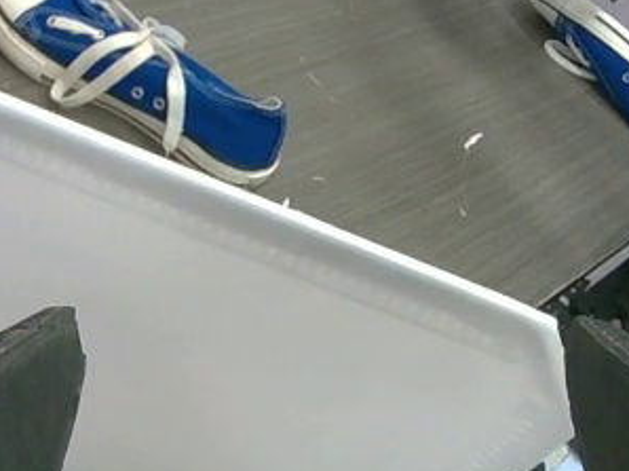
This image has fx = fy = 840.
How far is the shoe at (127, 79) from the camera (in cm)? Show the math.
Real size ≈ 6.9 cm
Edges: (113, 110), (154, 22)
Size in the image = √((154 − 113)² + (110 − 22)²) = 97 px
Depth = focal length × real size ÷ size in the image = 840 × 6.9 ÷ 97 = 59.8 cm
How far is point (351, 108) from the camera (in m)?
0.71
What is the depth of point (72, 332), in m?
0.14
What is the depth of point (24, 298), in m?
0.21
